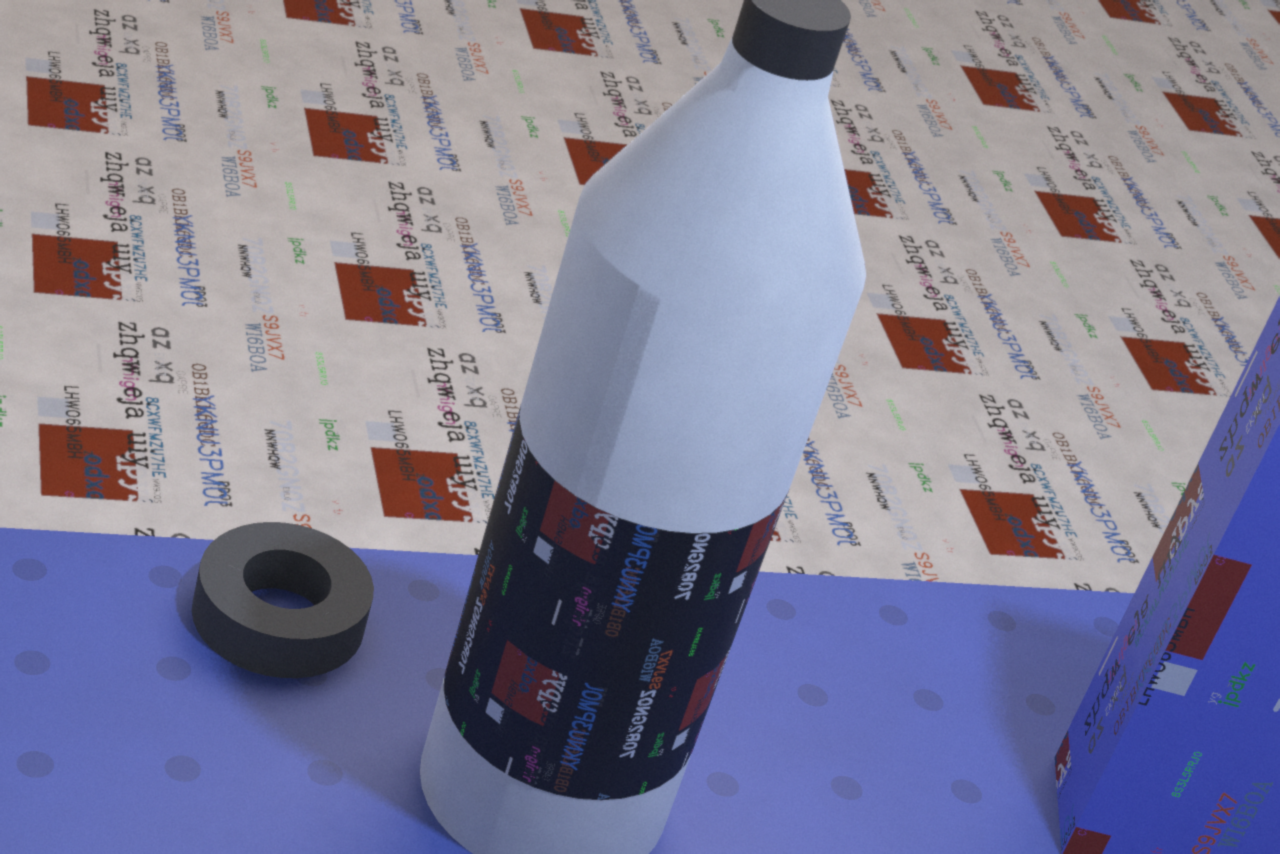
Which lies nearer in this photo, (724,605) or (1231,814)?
(724,605)

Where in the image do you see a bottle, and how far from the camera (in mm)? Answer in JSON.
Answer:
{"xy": [652, 453], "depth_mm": 731}

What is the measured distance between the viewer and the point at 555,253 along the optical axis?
2.856 m

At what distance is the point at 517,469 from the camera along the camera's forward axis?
30.33 inches

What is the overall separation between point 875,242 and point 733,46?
7.818ft

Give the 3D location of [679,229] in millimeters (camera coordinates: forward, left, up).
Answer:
(701, -11, 55)

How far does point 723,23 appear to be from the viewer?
3436 millimetres

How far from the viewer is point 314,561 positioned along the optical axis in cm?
90.7

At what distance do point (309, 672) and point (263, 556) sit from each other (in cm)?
4.9

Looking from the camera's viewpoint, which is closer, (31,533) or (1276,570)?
(1276,570)

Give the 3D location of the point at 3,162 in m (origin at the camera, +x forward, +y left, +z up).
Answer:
(2.718, 0.693, 0.288)

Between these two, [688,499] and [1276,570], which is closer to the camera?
[688,499]

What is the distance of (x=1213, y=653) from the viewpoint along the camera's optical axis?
85.0 cm

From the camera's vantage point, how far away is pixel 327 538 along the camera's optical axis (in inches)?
36.11

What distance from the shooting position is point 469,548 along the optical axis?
7.862ft

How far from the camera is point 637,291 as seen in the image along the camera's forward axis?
2.316ft

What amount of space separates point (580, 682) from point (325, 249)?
2005 mm

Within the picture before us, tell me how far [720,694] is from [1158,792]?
6.44 inches
